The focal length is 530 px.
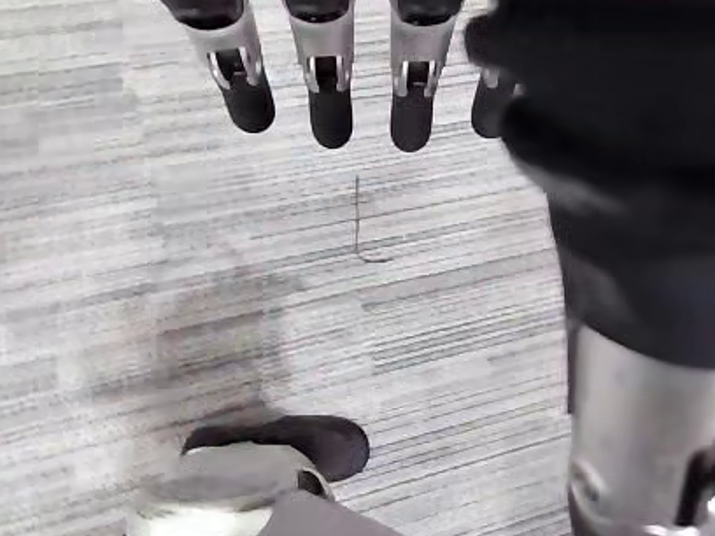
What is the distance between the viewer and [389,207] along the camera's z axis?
632 millimetres

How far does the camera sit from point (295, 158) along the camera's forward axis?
63.2cm

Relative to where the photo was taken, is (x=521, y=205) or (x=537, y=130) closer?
(x=537, y=130)

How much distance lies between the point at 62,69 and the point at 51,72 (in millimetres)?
12

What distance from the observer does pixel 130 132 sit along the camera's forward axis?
618 millimetres

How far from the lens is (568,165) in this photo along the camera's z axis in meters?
0.063

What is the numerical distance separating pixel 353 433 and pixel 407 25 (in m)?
0.488

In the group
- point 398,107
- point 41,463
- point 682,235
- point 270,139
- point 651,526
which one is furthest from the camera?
point 270,139

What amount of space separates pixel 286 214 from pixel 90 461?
319 mm

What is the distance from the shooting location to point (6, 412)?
54.4 cm

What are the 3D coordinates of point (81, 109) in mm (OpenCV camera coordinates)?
(-309, -179, 619)

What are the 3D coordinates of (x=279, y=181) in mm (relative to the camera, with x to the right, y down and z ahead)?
(-89, -101, 624)

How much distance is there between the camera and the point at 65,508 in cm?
53.4

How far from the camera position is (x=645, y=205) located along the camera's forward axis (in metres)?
0.058

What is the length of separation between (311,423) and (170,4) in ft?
1.644

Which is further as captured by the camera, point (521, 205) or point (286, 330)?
point (521, 205)

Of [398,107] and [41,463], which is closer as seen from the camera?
[398,107]

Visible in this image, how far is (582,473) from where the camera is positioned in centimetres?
9.4

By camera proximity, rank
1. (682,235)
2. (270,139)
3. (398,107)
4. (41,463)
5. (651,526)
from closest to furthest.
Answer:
(682,235), (651,526), (398,107), (41,463), (270,139)

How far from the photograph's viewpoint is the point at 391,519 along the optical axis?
22.03 inches

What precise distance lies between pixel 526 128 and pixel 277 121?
0.605 m

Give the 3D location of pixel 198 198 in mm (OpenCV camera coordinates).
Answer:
(-176, -78, 609)

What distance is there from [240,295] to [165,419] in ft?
0.480
